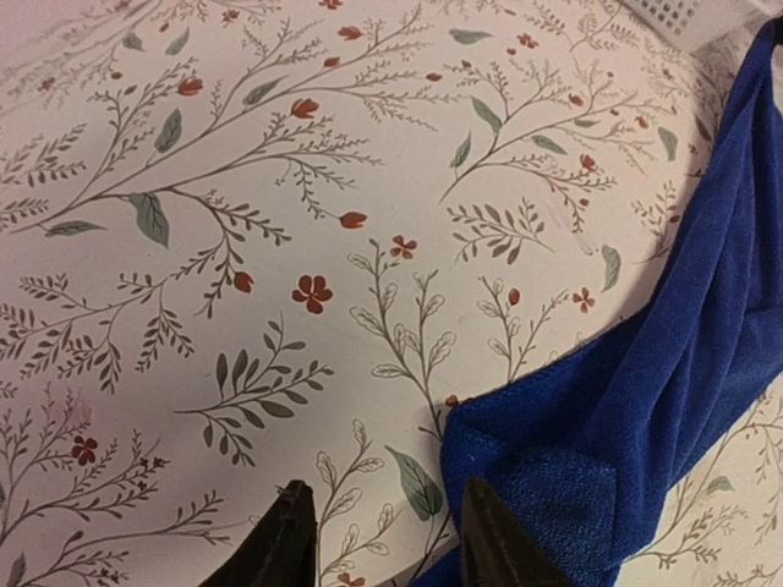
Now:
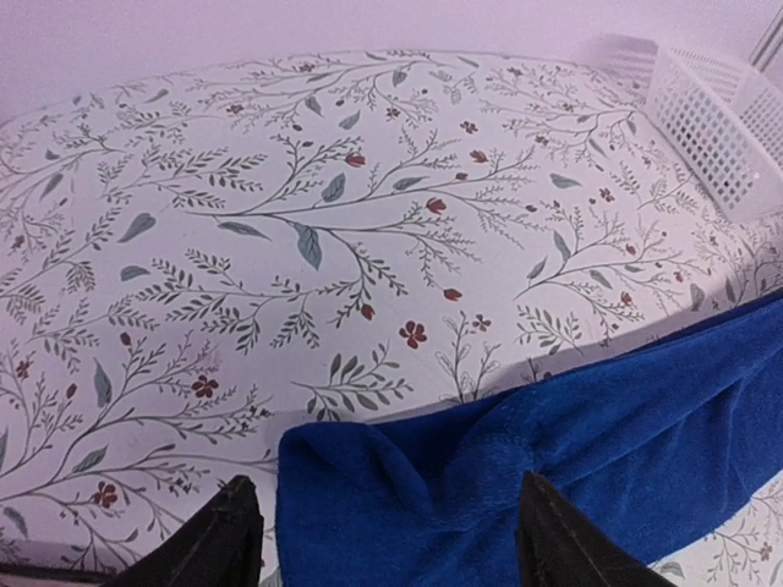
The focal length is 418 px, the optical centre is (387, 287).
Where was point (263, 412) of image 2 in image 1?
[156, 462]
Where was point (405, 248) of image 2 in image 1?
[274, 177]
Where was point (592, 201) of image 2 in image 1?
[512, 51]
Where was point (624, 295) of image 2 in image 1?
[584, 158]
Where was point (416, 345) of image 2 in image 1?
[320, 308]
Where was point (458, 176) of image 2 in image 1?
[327, 63]
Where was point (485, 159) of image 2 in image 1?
[359, 34]
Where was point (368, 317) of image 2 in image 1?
[246, 289]
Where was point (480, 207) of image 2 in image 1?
[364, 93]
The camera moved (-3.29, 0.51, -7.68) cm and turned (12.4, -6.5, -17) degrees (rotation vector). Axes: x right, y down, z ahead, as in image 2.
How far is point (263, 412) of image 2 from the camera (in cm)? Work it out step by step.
In image 1: (156, 462)
Lens distortion: too large to triangulate
Depth by eye: about 21.7 cm
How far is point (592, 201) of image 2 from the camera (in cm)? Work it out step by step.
In image 1: (512, 51)
Lens distortion: too large to triangulate
Depth by eye: about 33.4 cm
